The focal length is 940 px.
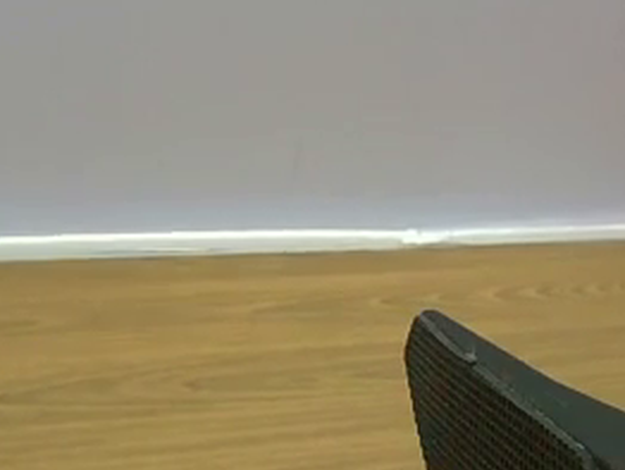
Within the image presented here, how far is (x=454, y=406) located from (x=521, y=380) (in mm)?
18

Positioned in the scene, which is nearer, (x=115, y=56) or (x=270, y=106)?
(x=115, y=56)

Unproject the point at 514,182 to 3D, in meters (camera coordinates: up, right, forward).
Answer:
(0.044, 0.163, 0.801)

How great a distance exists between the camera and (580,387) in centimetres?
65.5

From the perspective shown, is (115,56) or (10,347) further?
(115,56)

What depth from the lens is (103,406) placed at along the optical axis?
563 mm

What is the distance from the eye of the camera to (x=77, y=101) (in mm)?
653

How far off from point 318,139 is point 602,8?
0.232 meters

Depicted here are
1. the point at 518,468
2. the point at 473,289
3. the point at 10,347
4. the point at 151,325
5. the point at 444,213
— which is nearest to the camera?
the point at 518,468

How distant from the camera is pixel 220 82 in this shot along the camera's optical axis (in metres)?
0.676

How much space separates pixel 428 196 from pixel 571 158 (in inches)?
4.86

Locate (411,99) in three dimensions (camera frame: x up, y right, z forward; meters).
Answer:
(0.104, 0.073, 0.729)

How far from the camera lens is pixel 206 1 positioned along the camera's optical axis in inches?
25.18

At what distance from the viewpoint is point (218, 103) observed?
68.5cm

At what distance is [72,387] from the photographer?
0.572 meters

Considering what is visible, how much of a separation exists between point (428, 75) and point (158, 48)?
0.208 m

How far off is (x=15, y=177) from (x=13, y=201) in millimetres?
20

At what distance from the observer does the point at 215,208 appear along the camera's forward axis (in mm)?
735

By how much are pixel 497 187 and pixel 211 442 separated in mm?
362

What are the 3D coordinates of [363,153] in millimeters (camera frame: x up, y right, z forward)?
(64, 38, 744)

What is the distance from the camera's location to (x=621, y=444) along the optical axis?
3.79 inches

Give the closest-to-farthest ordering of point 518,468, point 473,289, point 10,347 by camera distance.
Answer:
1. point 518,468
2. point 10,347
3. point 473,289

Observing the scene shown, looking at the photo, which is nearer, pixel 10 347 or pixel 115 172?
pixel 10 347
